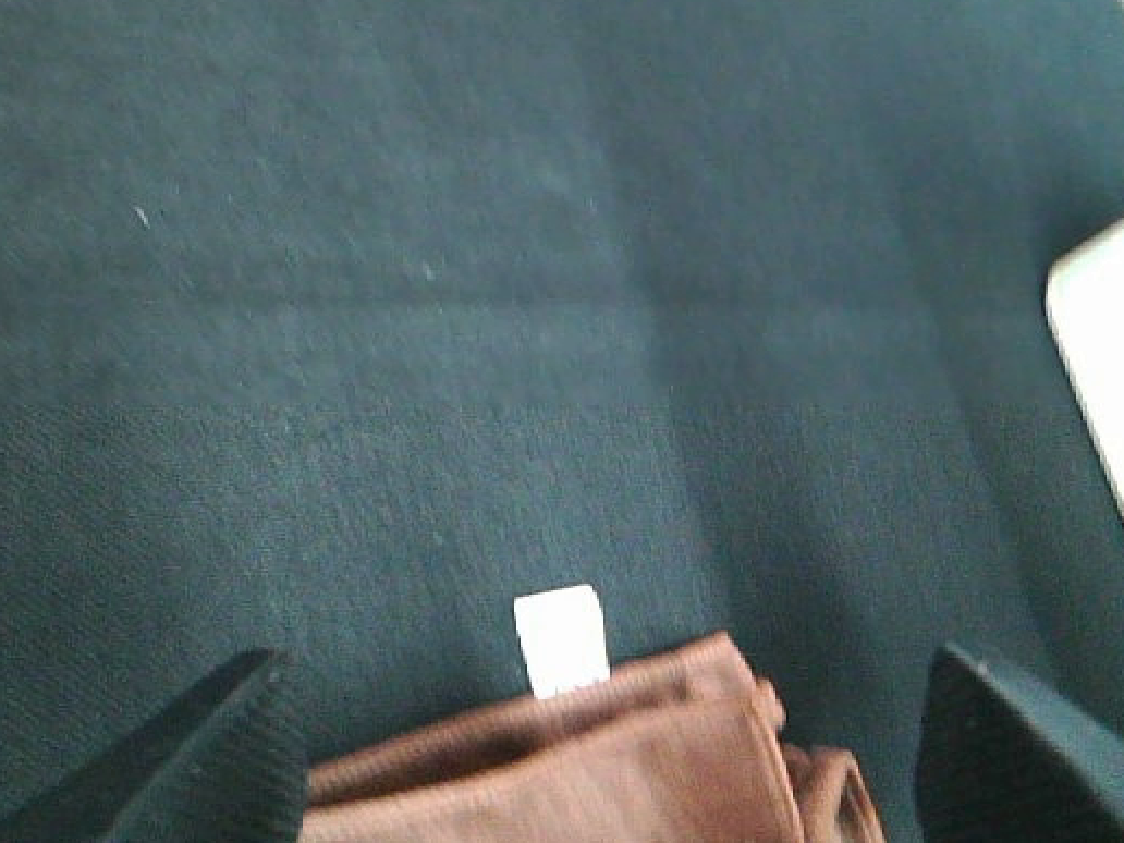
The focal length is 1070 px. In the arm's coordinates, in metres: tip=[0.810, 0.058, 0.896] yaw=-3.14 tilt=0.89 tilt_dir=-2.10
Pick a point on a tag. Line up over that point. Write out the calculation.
Tag: at (560, 630)
Going straight down, the gripper lands at: (208, 791)
Offset right in the picture ~ 0.095 m
Offset up in the picture ~ 0.049 m
Picture right, in the arm's axes = (cos(yaw), sin(yaw)) = (cos(-3.14), sin(-3.14)) = (-1.000, -0.002)
Picture up, in the arm's axes = (-sin(yaw), cos(yaw)) = (0.002, -1.000)
Move = offset right * picture right + offset up * picture up = 0.095 * (-1.000, -0.002) + 0.049 * (0.002, -1.000) = (-0.095, -0.049) m
Target = tip + move = (0.810, 0.058) + (-0.095, -0.049) = (0.715, 0.009) m
Distance to move = sqrt((-0.095)**2 + (-0.049)**2) = 0.107 m
Lined up before the move (within 0.02 m)? 0.107 >= 0.02, so no
